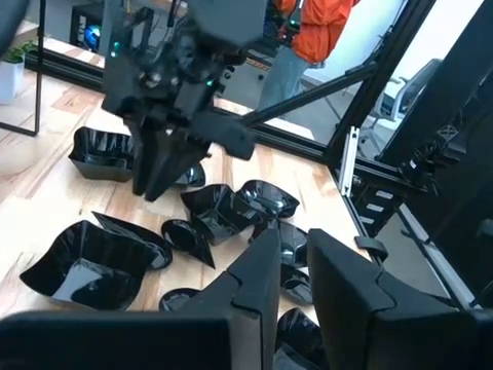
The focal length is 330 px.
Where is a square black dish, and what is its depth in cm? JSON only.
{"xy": [90, 268], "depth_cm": 33.0}
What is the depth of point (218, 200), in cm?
44.4
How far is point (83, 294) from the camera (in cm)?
30.6
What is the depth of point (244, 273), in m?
0.073
